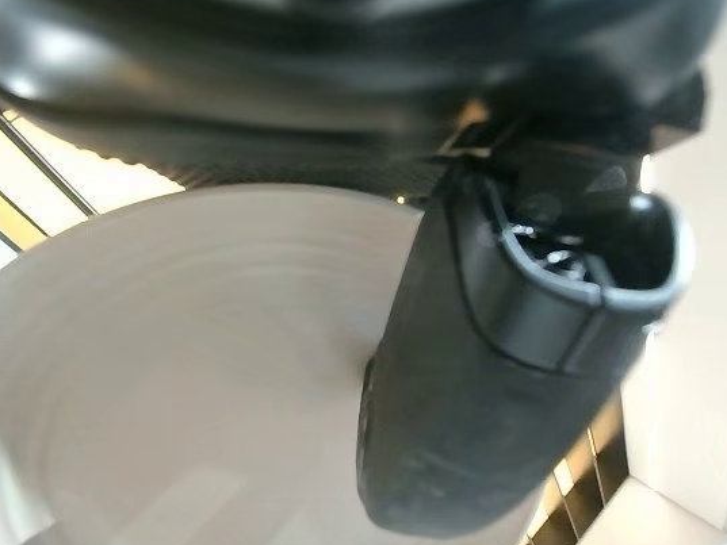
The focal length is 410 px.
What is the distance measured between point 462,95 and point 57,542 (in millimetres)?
149

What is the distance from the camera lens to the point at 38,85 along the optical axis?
0.202 feet

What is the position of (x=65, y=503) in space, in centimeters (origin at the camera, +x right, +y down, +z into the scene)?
(-8.4, 6.5, 11.1)

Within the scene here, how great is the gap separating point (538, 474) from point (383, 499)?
0.03 meters

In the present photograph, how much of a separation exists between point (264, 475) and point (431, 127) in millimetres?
116

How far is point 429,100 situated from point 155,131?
0.04 m

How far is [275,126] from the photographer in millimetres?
61

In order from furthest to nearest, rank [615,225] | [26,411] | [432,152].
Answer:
[26,411] > [432,152] > [615,225]

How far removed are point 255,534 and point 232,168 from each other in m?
0.12

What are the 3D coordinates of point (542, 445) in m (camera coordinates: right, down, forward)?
(0.029, 0.028, 0.064)

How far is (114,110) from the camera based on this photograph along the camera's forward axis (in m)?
0.06

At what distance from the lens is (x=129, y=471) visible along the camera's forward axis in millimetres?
120

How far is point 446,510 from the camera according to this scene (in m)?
0.08

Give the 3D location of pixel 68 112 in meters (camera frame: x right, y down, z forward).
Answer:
(-0.046, -0.024, 0.066)

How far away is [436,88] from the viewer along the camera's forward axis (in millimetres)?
59

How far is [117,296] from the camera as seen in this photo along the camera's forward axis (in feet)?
0.33

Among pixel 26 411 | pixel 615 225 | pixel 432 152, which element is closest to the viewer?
pixel 615 225

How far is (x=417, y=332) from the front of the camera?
0.208 feet

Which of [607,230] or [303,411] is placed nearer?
[607,230]

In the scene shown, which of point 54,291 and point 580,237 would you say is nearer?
point 580,237

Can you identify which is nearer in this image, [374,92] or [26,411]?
[374,92]

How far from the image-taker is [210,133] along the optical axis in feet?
0.21

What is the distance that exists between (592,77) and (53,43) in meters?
0.07
